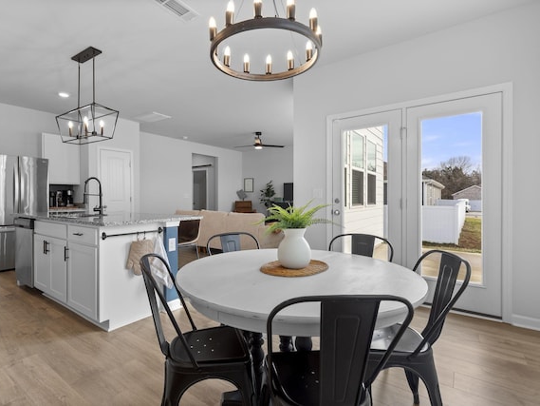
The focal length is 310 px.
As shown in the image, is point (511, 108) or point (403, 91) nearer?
point (511, 108)

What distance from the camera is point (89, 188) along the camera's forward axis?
5.58m

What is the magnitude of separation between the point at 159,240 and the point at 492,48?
341cm

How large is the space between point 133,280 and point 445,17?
11.9 feet

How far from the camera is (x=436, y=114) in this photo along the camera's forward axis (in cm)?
302

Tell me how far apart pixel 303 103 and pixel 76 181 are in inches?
174

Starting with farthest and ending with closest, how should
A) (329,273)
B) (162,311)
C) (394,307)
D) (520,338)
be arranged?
1. (162,311)
2. (520,338)
3. (329,273)
4. (394,307)

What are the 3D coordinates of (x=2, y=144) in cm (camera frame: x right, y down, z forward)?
(-437, -96, 485)

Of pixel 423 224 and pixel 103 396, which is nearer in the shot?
pixel 103 396

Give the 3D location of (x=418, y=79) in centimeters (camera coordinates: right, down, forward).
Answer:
(148, -123, 311)

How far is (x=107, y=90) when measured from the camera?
4.48 meters

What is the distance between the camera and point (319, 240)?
3.74 metres

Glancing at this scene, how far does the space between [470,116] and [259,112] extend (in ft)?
12.0

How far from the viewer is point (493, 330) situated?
2583 millimetres

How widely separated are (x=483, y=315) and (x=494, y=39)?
244 cm

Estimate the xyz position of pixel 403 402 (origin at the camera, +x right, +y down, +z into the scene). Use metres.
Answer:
(0.72, 1.08, 1.69)

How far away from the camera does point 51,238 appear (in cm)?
301

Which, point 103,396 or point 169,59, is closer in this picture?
point 103,396

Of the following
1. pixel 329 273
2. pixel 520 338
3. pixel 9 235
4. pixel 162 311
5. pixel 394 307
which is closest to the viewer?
pixel 394 307

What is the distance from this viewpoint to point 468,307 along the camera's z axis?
2903 mm

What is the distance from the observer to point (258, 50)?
3343 mm

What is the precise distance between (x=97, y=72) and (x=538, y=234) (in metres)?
4.96

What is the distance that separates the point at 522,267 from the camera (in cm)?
267
